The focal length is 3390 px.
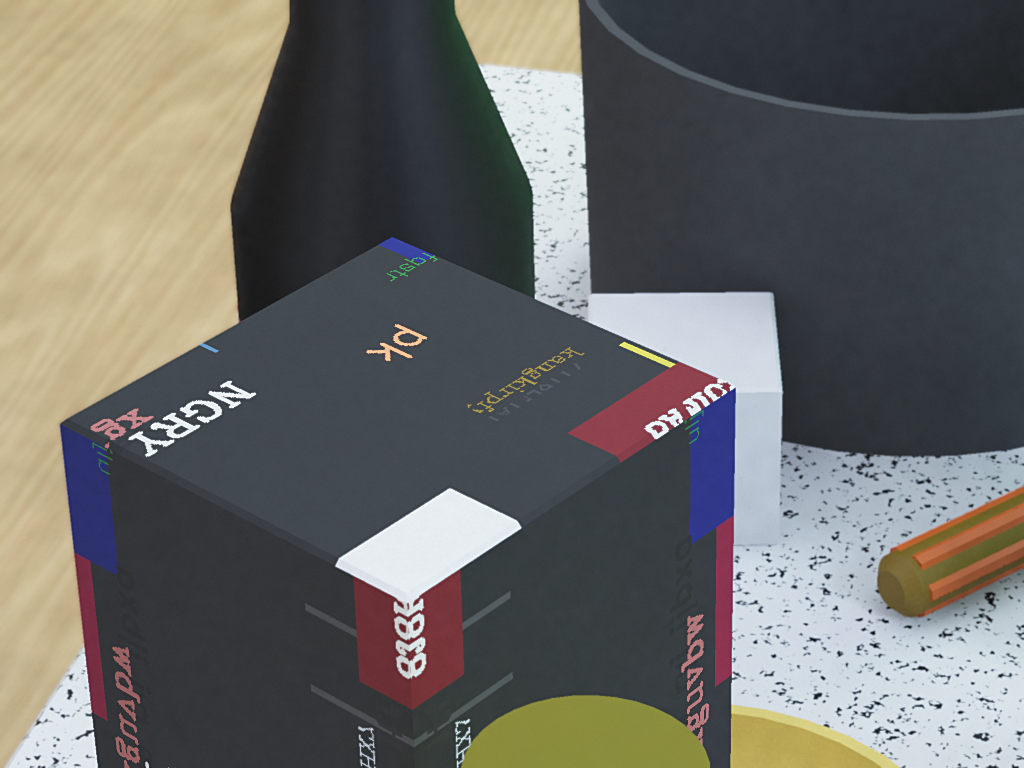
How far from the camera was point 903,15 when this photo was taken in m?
0.953

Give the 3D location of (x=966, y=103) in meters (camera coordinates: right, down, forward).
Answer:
(0.129, -0.080, 0.962)

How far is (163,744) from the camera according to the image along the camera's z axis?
0.495 metres

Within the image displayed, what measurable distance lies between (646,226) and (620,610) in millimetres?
371

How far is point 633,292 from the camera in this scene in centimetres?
86.1

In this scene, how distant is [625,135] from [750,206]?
0.140 feet

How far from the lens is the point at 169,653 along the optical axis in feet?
1.585

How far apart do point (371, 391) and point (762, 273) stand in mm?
350

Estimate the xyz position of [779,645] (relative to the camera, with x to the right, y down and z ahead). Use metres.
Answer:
(0.061, 0.060, 0.773)

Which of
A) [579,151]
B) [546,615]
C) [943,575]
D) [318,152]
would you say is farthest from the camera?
[579,151]

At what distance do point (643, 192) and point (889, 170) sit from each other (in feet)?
0.234

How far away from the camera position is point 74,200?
2.286 metres

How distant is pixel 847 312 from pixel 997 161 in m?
0.054

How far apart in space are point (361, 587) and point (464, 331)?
0.062 metres

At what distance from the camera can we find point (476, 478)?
462 millimetres

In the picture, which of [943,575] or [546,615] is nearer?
[546,615]

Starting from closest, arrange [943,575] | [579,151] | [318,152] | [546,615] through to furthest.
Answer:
[546,615]
[318,152]
[943,575]
[579,151]

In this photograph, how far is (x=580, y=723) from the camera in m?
0.414

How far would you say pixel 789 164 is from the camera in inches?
31.52

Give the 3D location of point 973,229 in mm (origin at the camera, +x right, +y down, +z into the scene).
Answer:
(109, -37, 802)

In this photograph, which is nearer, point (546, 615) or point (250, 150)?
point (546, 615)

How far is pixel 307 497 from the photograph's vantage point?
0.459m
